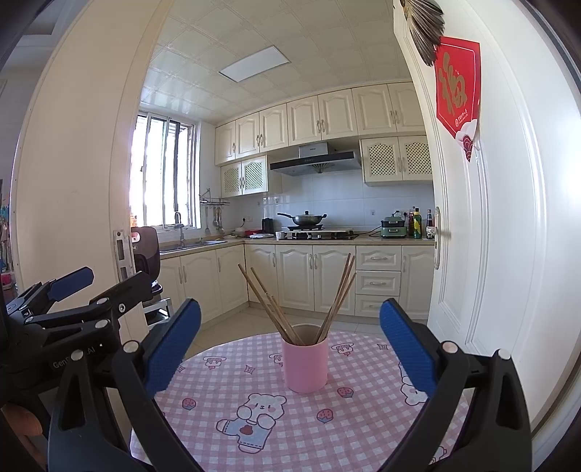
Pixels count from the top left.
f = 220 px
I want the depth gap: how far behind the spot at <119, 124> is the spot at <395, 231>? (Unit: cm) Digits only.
148
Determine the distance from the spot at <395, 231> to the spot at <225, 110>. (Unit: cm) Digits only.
231
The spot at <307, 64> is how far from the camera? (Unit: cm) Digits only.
152
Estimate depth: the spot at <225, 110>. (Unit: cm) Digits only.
232
